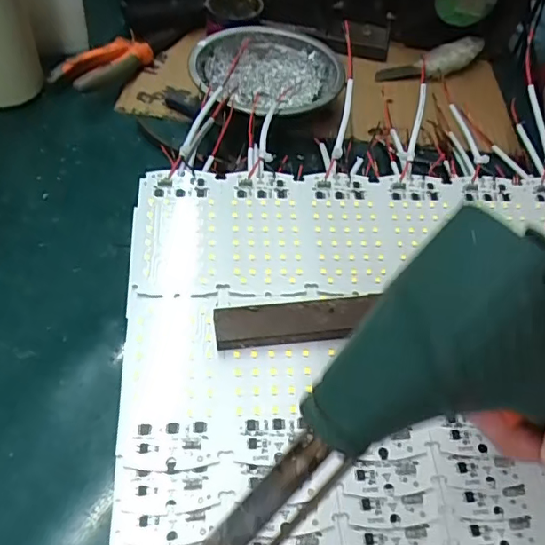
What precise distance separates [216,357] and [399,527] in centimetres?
11.8

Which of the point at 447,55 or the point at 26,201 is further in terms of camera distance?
the point at 447,55

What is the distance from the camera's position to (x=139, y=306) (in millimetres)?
286

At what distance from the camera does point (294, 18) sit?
539mm

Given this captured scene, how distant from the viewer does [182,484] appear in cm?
24.1

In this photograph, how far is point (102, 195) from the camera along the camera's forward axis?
38.8cm

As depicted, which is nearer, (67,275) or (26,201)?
(67,275)

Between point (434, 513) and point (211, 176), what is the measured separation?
22.5 cm

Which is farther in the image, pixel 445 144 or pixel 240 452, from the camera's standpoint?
pixel 445 144

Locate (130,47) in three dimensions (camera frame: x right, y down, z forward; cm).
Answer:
(-12.7, -20.2, 47.8)

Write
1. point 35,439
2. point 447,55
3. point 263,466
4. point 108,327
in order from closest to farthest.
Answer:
point 263,466 → point 35,439 → point 108,327 → point 447,55

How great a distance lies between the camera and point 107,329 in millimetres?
318

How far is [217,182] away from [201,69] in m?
0.159

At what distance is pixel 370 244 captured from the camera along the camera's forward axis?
12.70 inches

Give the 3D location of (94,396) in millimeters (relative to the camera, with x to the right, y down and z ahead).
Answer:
(-98, 68, 294)

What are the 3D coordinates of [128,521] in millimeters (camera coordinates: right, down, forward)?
(-63, 109, 233)

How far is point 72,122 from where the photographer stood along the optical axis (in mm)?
442

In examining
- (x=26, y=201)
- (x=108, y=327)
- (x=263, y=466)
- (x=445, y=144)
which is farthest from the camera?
(x=445, y=144)

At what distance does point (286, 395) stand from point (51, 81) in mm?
349

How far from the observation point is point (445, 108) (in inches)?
16.95

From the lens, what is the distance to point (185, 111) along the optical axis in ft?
1.473

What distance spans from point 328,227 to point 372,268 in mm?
37

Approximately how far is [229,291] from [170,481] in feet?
0.338
